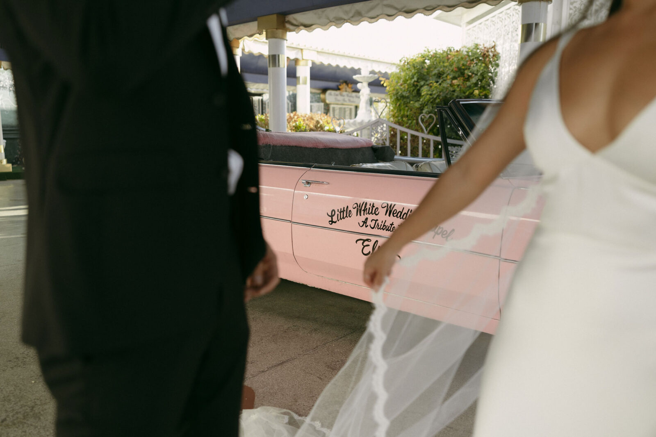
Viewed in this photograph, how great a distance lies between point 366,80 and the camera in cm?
1148

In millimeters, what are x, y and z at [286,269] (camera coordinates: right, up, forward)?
(-253, -308, 3262)

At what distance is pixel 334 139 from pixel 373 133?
14.9 ft

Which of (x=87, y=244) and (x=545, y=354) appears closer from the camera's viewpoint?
(x=87, y=244)

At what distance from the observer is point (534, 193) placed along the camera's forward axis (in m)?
1.55

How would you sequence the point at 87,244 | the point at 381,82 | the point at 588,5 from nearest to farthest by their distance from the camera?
the point at 87,244 → the point at 588,5 → the point at 381,82

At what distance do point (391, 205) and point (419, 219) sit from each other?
1528 millimetres

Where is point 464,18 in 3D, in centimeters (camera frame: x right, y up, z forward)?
(289, 423, 1133)

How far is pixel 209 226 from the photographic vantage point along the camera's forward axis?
83cm

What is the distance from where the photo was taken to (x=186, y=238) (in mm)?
804

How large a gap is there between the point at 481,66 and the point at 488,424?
7372 mm

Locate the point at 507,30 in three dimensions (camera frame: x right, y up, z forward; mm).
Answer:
(3078, 3211, 9172)

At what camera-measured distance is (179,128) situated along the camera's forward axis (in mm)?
771

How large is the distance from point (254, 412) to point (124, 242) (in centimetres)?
146

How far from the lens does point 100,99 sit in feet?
2.34

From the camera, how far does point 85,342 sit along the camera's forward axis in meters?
0.75

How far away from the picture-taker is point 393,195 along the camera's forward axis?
262cm

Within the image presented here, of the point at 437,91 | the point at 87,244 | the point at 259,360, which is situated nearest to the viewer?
the point at 87,244

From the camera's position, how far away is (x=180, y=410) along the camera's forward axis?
859 millimetres

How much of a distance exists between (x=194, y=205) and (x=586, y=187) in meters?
0.63

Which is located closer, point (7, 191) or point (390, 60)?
point (7, 191)

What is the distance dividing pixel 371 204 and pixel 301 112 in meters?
8.94

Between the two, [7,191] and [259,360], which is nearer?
[259,360]
